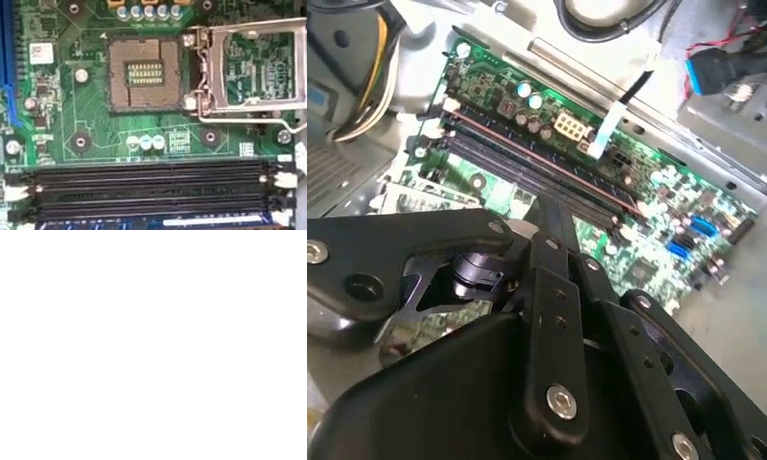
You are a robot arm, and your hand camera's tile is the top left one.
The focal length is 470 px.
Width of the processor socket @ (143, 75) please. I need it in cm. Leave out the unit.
4.1
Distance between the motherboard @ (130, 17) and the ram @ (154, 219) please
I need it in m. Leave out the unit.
0.115
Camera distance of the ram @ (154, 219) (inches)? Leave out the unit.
10.4
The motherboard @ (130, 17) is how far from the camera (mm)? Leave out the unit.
264
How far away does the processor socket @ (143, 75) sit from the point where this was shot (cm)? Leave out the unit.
26.8
